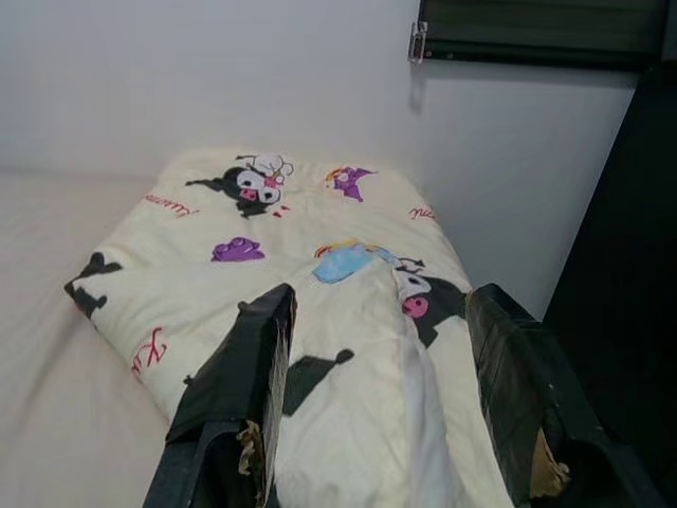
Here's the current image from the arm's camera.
Which object, the spot at (396, 213) or the spot at (538, 424), has more distance to the camera?
spot at (396, 213)
Guess how far the spot at (452, 456) is from the lens. (in inches) Just the number.
17.7
Check whether the distance from the camera to the spot at (401, 472) exceeds 27 inches. (yes/no)
no
What's the camera's distance to the spot at (261, 466) in inches? Just the number.
2.7
what depth is the spot at (250, 280) at
(in inches) Just the number.
22.9
Say the depth of the spot at (365, 42). (in inches) Just the number.
36.8
